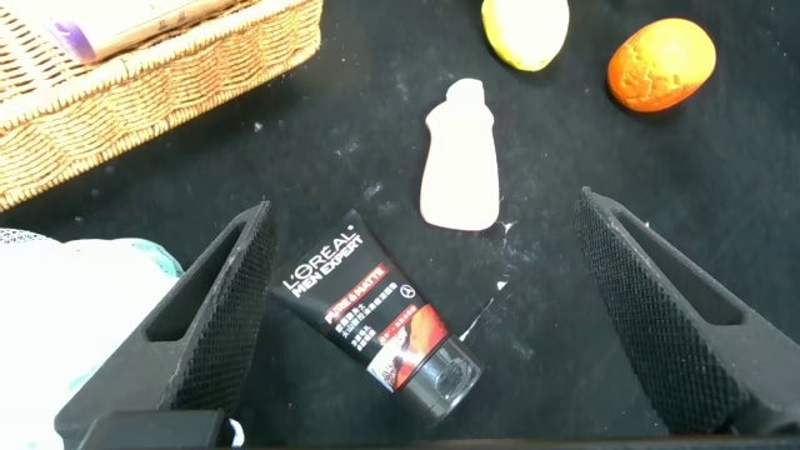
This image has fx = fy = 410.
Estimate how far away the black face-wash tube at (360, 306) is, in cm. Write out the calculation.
Actual size ≈ 12.3 cm
Edges: (312, 248), (449, 412)
Apparent size = √((449 - 312)² + (412 - 248)²) = 214 px
Depth = focal length × actual size / apparent size = 410 × 12.3 / 214 = 23.6 cm
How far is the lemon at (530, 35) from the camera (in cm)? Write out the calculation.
Actual size ≈ 6.3 cm
Edges: (486, 35), (565, 35)
Apparent size = 565 - 486 = 79 px
Depth = focal length × actual size / apparent size = 410 × 6.3 / 79 = 32.7 cm
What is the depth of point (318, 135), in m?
0.283
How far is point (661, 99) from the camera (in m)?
0.345
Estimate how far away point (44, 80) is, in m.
0.237
